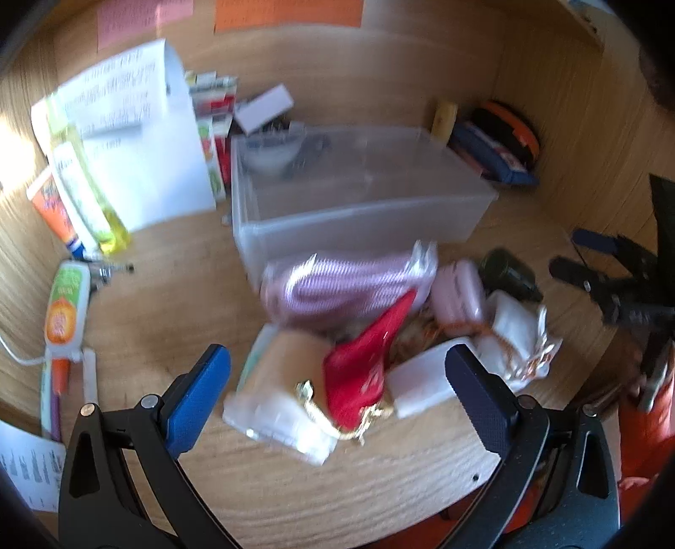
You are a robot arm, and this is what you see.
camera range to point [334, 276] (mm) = 152
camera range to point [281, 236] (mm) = 178
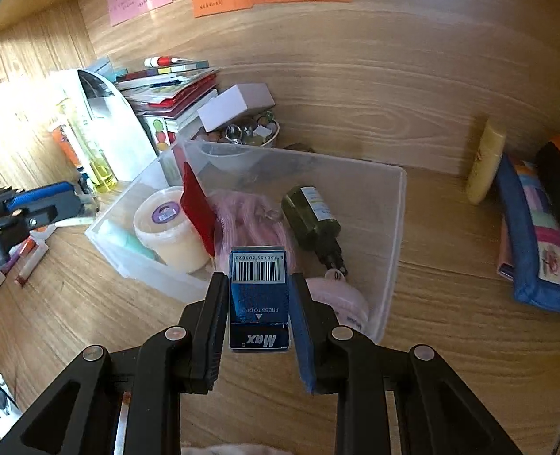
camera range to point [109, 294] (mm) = 253
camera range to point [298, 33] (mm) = 251
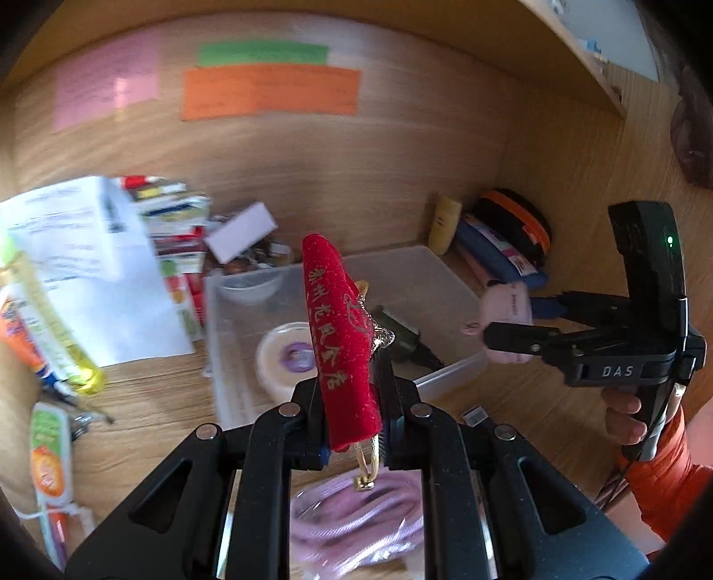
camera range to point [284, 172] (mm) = 291
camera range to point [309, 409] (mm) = 79
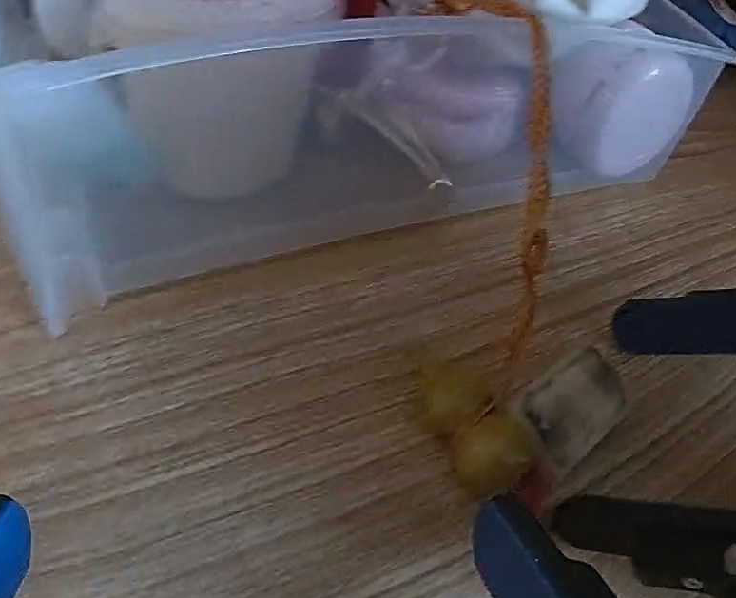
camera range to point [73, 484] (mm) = 120
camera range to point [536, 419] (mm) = 153
